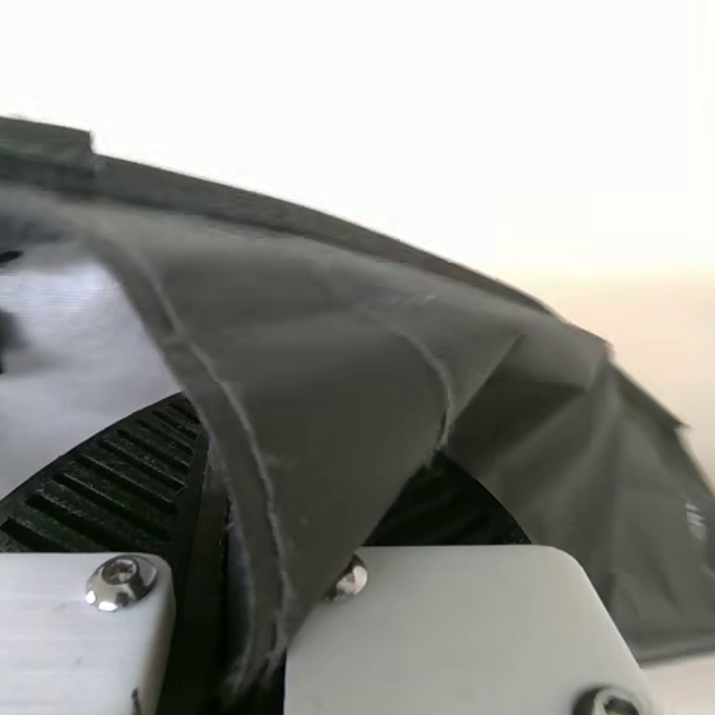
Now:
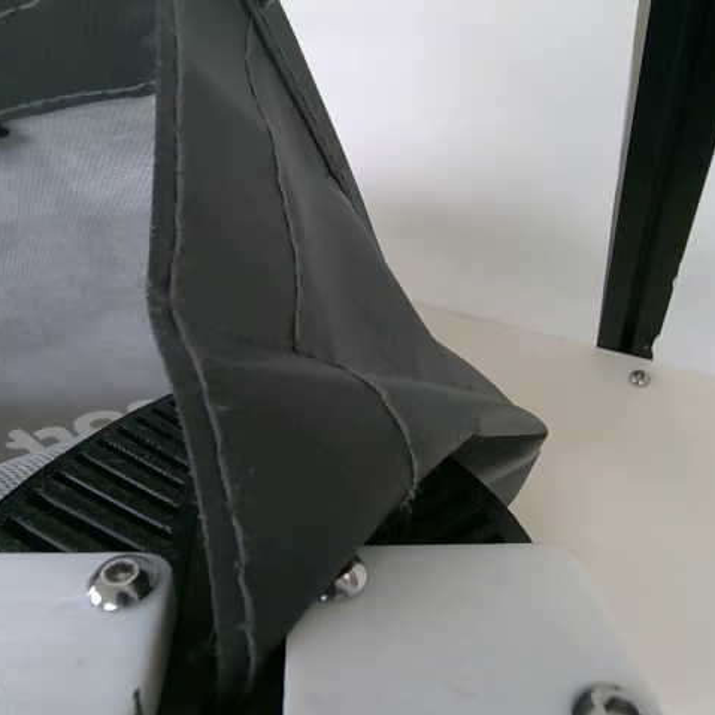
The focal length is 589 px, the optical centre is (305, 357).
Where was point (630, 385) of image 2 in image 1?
out of view
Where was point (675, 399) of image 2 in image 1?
out of view
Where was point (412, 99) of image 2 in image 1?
[562, 73]
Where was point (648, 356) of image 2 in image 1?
out of view
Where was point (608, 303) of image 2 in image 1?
out of view
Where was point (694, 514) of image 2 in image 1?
out of view
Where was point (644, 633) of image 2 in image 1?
out of view
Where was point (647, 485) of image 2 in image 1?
out of view
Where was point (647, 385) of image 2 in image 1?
out of view
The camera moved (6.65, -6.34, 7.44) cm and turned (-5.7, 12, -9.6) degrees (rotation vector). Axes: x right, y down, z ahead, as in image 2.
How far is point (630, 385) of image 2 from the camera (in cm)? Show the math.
Match in image 1: out of view, so can't triangulate
Estimated depth ≈ 43.9 cm
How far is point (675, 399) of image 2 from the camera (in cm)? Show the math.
Match in image 1: out of view, so can't triangulate
Estimated depth ≈ 42.4 cm
